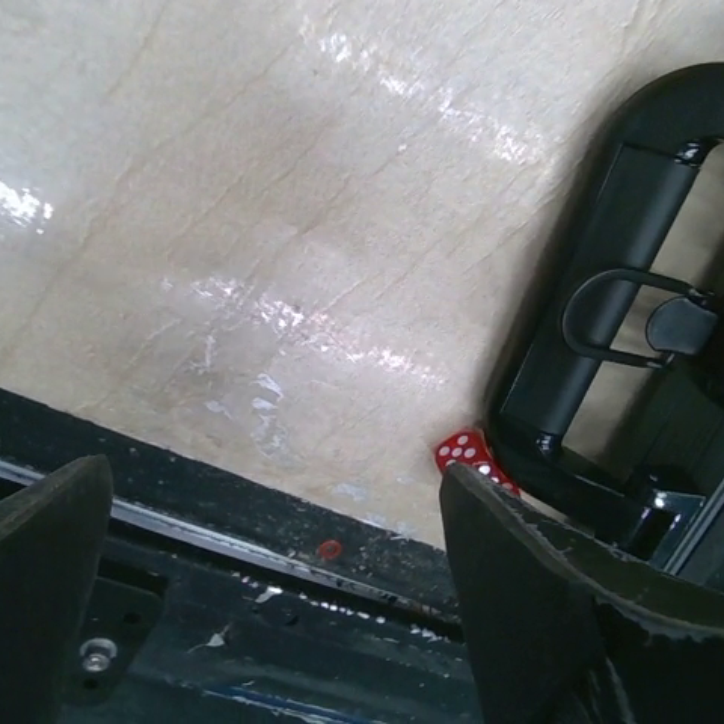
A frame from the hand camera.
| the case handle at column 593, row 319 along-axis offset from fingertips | 58 mm |
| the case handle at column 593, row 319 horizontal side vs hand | right |
